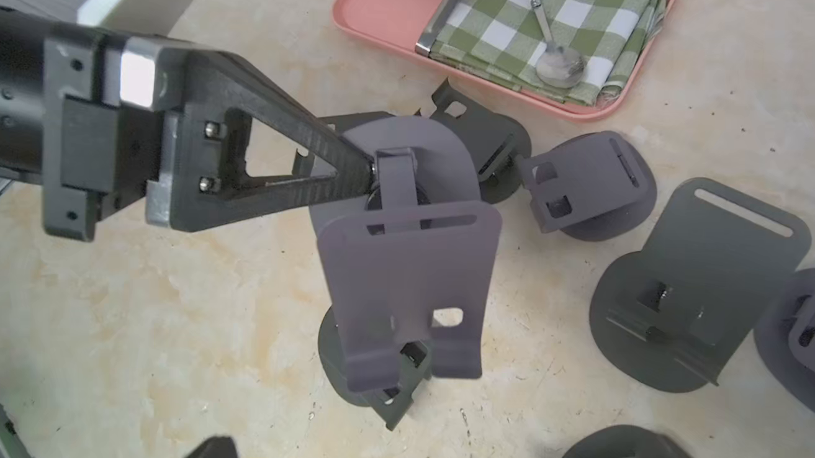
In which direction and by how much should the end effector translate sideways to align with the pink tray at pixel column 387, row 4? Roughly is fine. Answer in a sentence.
I'd say 0.06 meters to the left.

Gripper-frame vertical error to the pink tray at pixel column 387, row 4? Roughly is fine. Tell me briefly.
Around 0.07 meters up, I think.

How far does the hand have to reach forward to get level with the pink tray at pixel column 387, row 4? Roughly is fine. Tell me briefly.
Approx. 0.41 meters.

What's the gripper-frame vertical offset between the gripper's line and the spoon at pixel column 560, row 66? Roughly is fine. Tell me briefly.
0.03 meters up in the wrist view.

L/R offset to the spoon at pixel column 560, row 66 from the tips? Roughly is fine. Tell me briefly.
Something like 0.10 meters to the right.

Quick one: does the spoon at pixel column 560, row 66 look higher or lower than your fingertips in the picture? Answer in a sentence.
The spoon at pixel column 560, row 66 is higher in the picture.

